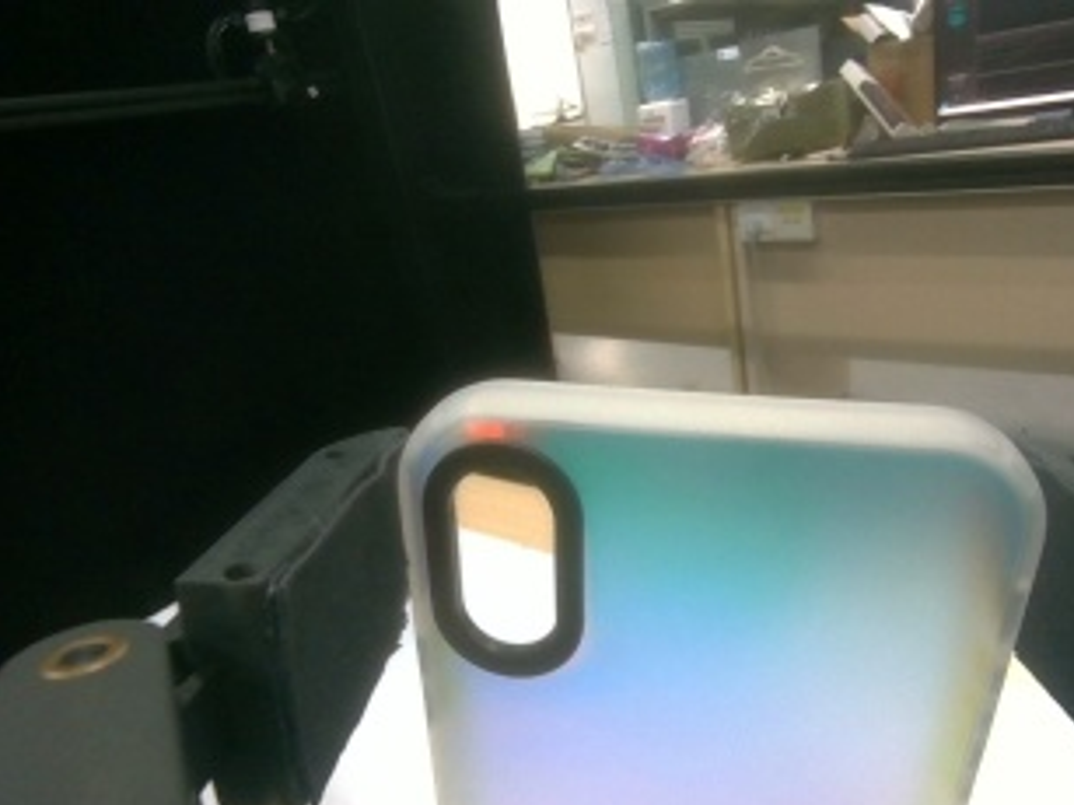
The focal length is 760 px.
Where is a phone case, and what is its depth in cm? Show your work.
Position in the image: (746, 694)
Edge pixels: (414, 610), (1019, 610)
Size in the image = 1019 − 414 = 605 px
Actual size ≈ 6.6 cm
Depth = focal length × actual size ÷ size in the image = 760 × 6.6 ÷ 605 = 8.3 cm
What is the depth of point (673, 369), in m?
2.580
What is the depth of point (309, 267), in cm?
138.5
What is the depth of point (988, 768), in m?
0.317
